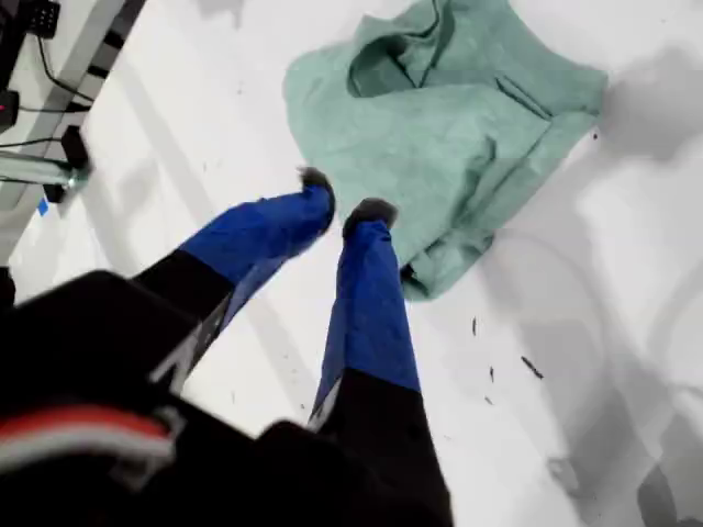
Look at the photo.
> Is the distance from the camera to the spot at pixel [595, 429] greater than the distance to the spot at pixel [461, 439]?
No
> Give the depth of the spot at pixel [529, 384] relative to the camera.
Roughly 34.4 centimetres
> Estimate the true distance between the spot at pixel [595, 429] and the spot at pixel [454, 265].
Roughly 13.3 centimetres
> From the camera, how far is the spot at pixel [595, 18]?
Roughly 32.2 centimetres
> Depth to the spot at pixel [527, 408], please.
Roughly 34.5 centimetres
> What's the distance from my viewpoint to the spot at pixel [454, 265]?
Roughly 37.5 centimetres
